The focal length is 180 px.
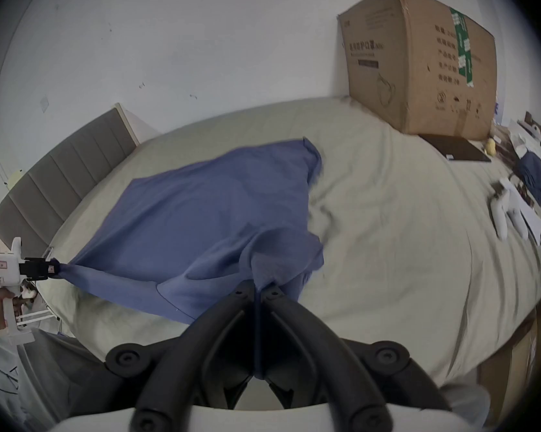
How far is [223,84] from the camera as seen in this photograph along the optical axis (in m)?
0.85

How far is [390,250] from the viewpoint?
0.23 metres

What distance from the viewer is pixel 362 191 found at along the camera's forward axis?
1.023 ft

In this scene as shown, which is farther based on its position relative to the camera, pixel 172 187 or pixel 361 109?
pixel 361 109

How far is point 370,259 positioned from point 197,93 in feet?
3.88

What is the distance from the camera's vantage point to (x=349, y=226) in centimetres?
26.9

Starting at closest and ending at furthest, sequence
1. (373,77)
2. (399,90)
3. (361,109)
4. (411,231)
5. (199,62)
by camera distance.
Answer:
(411,231)
(399,90)
(373,77)
(361,109)
(199,62)

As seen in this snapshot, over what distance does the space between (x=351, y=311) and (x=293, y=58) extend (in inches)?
43.61

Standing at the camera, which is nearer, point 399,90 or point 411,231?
point 411,231

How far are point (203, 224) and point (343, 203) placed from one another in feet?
0.81

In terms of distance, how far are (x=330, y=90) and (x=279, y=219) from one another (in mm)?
992

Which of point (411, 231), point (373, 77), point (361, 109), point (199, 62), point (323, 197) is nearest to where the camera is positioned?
point (411, 231)

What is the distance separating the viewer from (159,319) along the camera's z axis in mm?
211

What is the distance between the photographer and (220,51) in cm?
70.8

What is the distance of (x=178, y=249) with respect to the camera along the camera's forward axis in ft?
0.93

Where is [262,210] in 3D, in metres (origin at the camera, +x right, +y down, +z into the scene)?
(-0.014, -0.009, 0.304)

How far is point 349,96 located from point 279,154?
80.5cm

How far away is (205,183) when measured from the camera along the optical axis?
1.286 ft

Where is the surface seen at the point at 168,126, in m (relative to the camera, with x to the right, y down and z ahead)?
(-0.691, -0.616, 1.034)

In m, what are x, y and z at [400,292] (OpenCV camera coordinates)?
(0.167, 0.099, 0.186)

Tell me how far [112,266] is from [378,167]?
602mm

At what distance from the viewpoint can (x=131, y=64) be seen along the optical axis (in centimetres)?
66.3
